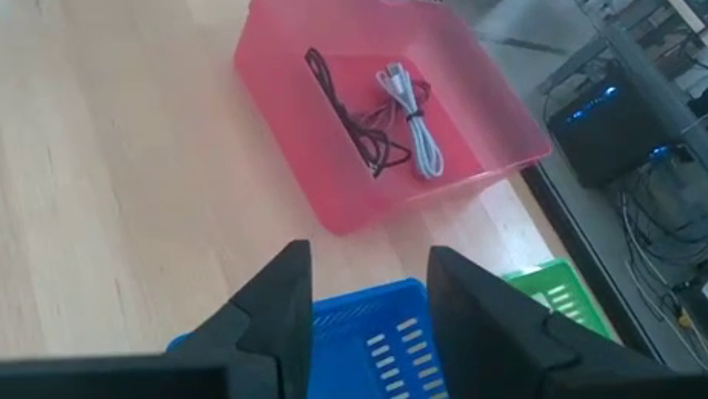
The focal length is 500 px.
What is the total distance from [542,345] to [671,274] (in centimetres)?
348.3

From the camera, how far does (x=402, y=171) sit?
0.431 metres

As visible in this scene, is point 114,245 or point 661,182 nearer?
point 114,245

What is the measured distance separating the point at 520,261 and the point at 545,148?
0.107 meters

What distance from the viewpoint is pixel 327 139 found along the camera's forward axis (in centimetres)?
32.0

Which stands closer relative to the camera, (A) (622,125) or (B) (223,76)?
(B) (223,76)

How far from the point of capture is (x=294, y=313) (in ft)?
0.263

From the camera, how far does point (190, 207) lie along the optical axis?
0.293 meters

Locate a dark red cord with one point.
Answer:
(356, 116)

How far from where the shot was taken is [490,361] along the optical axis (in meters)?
0.079

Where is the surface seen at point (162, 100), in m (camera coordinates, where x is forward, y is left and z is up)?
(0.321, 0.126, 0.065)

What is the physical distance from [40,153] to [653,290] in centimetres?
317.9

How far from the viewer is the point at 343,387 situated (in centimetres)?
28.8

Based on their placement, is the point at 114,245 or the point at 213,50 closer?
the point at 114,245

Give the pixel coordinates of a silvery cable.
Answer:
[413,116]

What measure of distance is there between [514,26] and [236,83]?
11.791ft

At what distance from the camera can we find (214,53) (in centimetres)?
37.4

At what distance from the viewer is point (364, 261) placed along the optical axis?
13.93 inches

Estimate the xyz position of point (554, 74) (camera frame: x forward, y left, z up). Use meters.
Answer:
(3.537, -1.400, 0.872)
